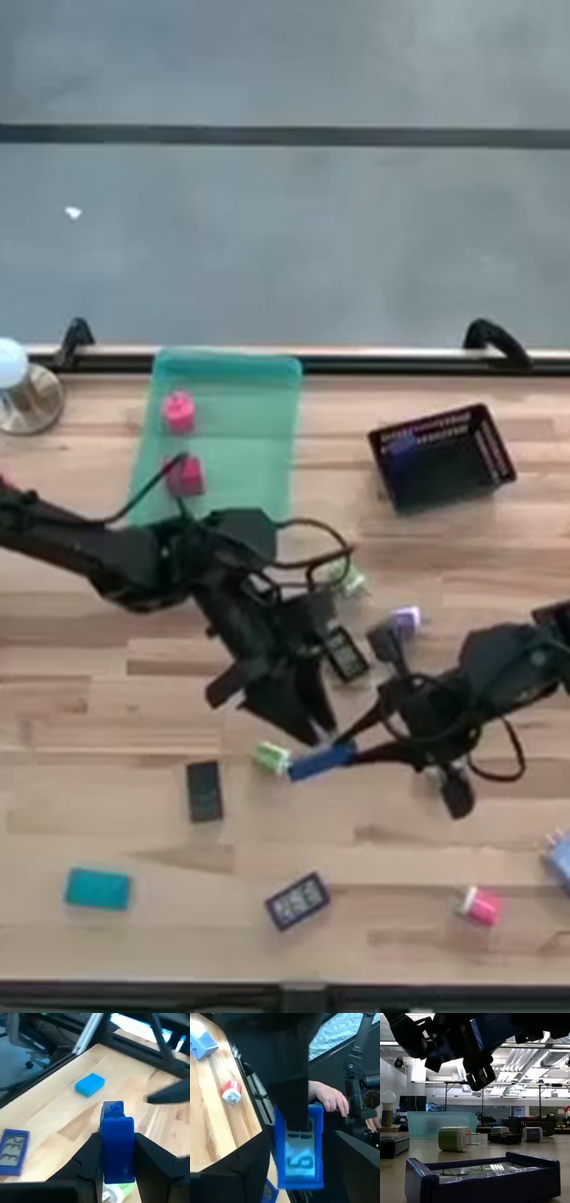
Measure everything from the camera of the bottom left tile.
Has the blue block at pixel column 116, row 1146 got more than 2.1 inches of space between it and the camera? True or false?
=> True
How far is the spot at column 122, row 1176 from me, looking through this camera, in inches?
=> Roughly 3.7 inches from the viewpoint.
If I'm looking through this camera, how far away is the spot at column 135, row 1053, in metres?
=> It's about 0.555 metres away.
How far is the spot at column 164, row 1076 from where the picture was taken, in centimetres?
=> 51.7 centimetres or so.
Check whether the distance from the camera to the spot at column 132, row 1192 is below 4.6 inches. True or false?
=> False
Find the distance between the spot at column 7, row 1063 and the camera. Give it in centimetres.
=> About 184.0 centimetres from the camera.
